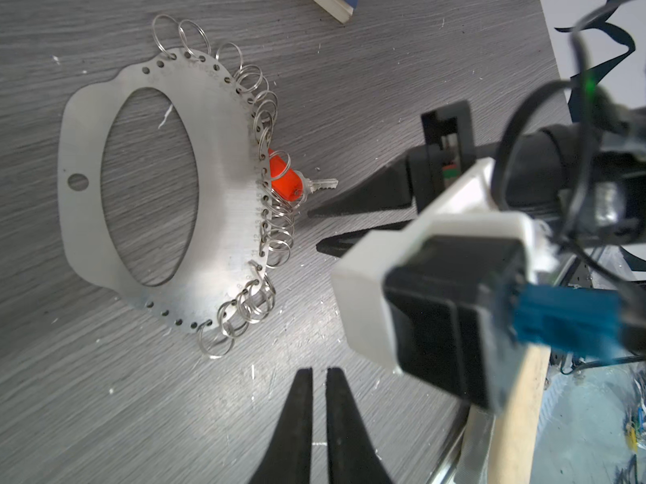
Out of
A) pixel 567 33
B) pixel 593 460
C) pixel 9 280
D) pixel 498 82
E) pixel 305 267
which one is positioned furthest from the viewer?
pixel 567 33

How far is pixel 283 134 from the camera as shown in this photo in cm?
21.2

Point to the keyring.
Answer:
(222, 218)

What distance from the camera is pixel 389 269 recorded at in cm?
7.1

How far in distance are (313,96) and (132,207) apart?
0.524 ft

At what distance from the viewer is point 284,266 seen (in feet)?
0.683

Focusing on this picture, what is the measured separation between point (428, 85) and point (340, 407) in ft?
1.096

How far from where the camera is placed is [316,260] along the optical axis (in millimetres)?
223

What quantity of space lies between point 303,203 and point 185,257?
95 mm

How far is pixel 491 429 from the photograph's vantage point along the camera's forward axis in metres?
0.282

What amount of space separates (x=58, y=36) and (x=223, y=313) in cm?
17.6

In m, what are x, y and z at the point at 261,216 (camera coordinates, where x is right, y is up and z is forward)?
(-0.046, 0.018, 0.199)

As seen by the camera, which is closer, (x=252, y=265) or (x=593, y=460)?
(x=252, y=265)

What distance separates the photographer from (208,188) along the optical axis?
0.592 feet

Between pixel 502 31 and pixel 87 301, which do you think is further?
pixel 502 31

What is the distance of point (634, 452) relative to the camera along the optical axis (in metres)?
0.564

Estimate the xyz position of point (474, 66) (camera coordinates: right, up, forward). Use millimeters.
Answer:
(202, 220, 358)

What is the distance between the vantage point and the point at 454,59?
336mm
